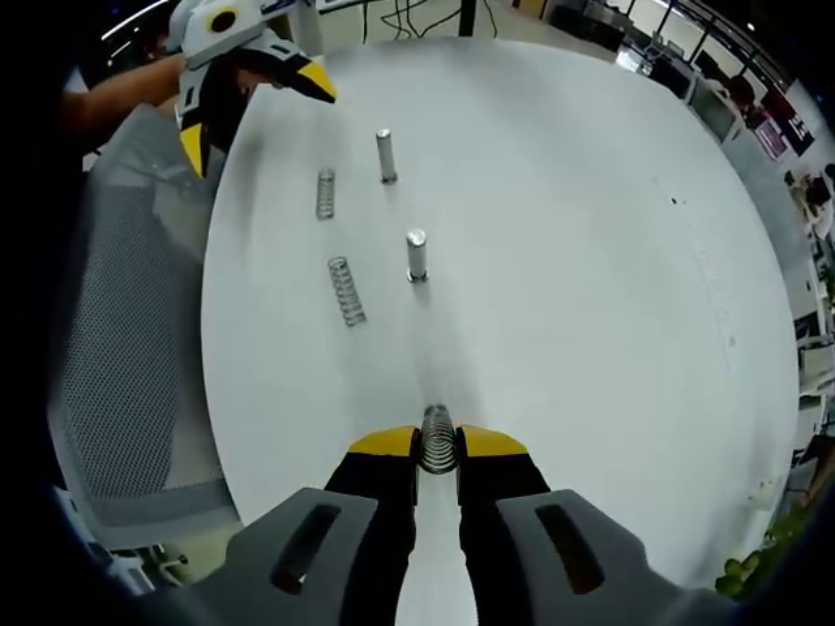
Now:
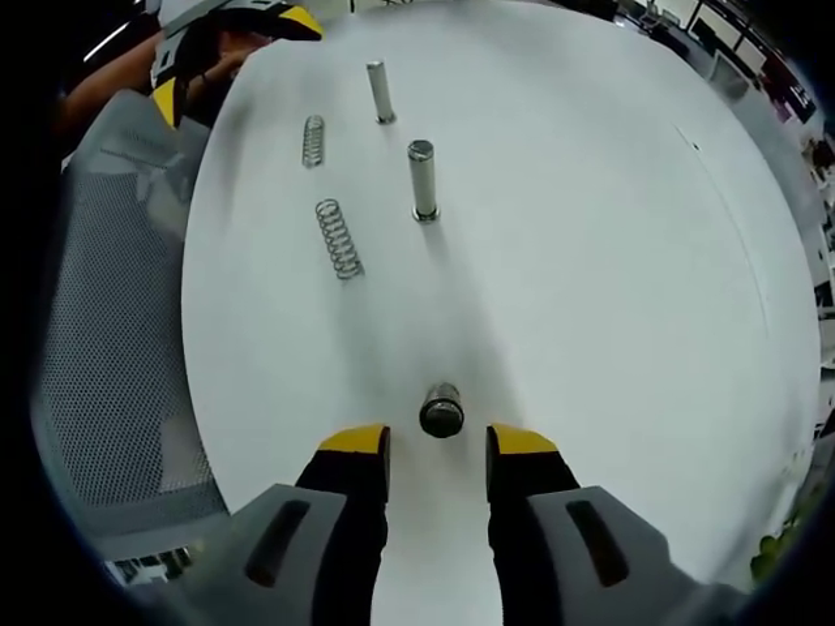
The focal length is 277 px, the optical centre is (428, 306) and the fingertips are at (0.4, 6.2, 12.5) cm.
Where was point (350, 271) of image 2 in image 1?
[355, 319]
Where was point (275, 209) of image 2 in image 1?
[291, 254]
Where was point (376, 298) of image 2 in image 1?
[376, 341]
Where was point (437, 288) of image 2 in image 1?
[426, 337]
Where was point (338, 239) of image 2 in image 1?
[346, 291]
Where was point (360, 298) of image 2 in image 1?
[363, 341]
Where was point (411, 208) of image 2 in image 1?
[406, 270]
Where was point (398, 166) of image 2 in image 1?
[397, 227]
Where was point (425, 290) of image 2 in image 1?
[416, 338]
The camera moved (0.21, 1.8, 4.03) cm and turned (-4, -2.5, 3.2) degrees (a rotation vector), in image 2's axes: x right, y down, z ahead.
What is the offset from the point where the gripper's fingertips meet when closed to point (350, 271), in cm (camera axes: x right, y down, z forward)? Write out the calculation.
In image 1: (355, 319)
Lens distortion: small
Without the rotation = (355, 319) rotated by (4, 2.5, -3.2) degrees = (368, 303)
Parallax in y = 303 - 271 = 32 px
Pixels from centre = 303 - 306 = -3 px
Depth = (focal length * move down - pixels from centre * move ahead) / parallax = (277 * 1.8 - (-3) * 4.03) / 32 = (498.6 - (-12.09)) / 32 = 510.69 / 32 = 16.0 cm
Right of the camera = (x - centre x) * depth / focal length = (350 - 428) * 16.0 / 277 = -4.5 cm
Down from the camera = (y - centre y) * depth / focal length = (271 - 306) * 16.0 / 277 = -2.0 cm
Offset = (right, down, depth) - fingertips = (-4.5, -2.0, 16.0) - (0.4, 6.2, 12.5) = (-4.9, -8.2, 3.5) cm
Between the fingers? no
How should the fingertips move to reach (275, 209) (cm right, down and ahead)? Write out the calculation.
In image 1: (291, 254)
Lens distortion: too large to triangulate
Depth ~ 17.0 cm
Right of the camera ~ -11.1 cm
Down from the camera ~ -7.1 cm
Offset = (right, down, depth) - fingertips = (-11.1, -7.1, 17.0) - (0.4, 6.2, 12.5) = (-11.5, -13.3, 4.5) cm
Between the fingers? no
